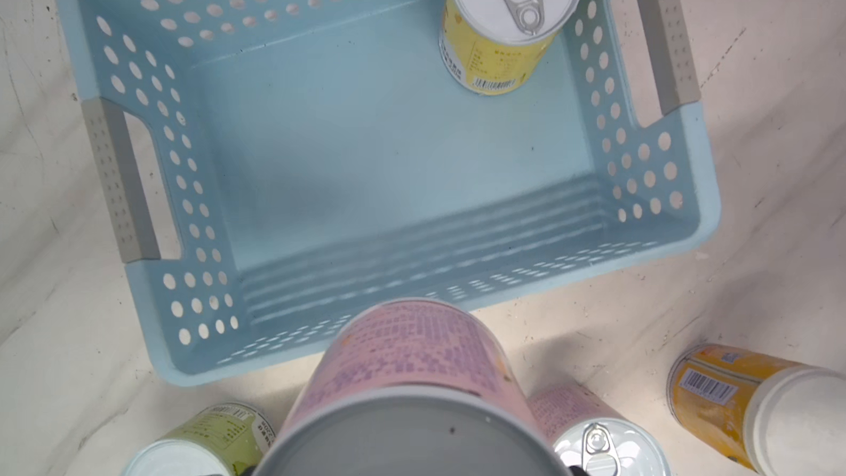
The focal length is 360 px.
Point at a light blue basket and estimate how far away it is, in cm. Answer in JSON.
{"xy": [357, 184], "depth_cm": 26.1}
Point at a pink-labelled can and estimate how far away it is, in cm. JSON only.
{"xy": [599, 442], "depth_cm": 20.7}
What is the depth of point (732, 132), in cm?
25.8
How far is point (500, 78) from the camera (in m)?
0.235
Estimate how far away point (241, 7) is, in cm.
22.5
